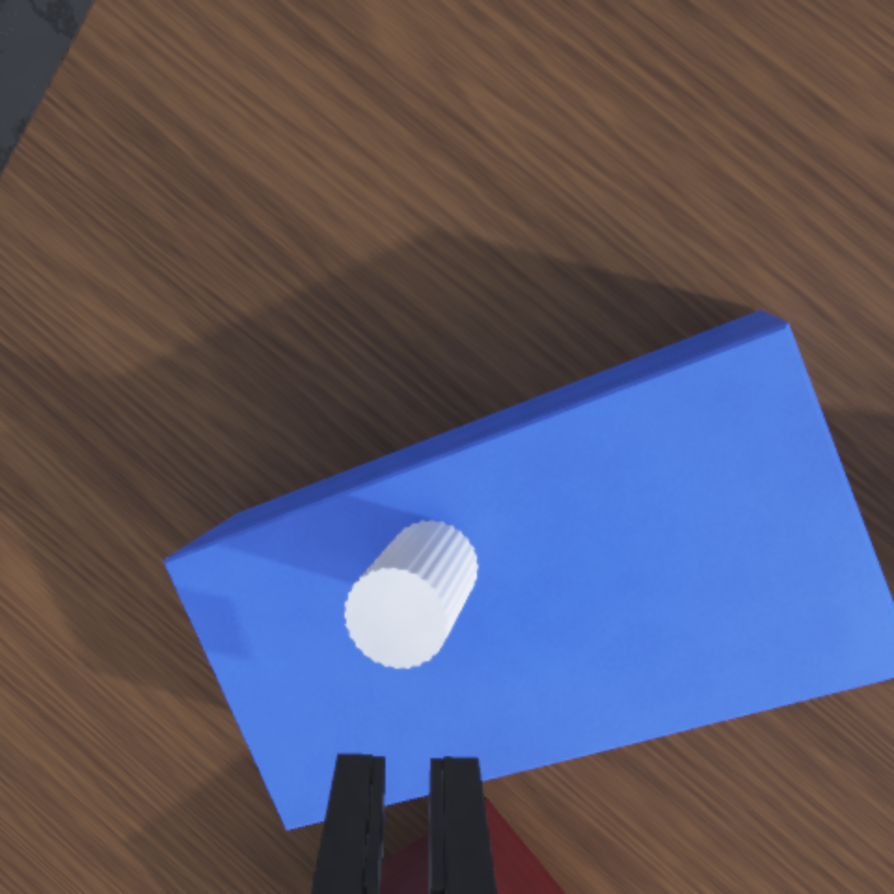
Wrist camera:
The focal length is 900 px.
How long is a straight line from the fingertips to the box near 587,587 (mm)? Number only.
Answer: 49
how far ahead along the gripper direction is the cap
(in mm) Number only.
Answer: 9
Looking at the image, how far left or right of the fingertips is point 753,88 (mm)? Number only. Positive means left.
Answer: -68
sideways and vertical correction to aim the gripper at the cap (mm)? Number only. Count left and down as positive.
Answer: [-1, -32]
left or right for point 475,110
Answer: right
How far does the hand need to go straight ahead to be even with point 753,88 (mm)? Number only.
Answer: 79
